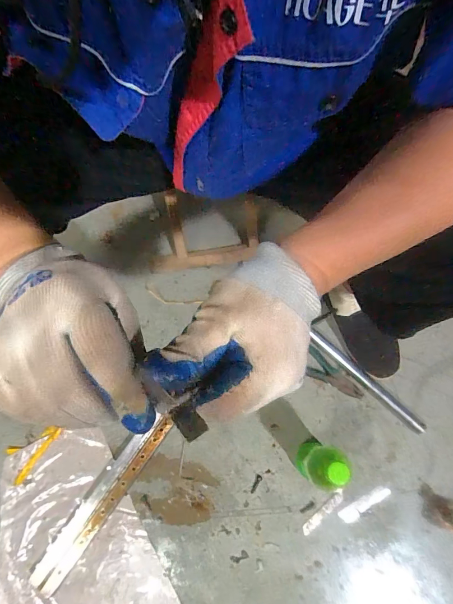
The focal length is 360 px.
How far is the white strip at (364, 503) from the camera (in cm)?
68.9
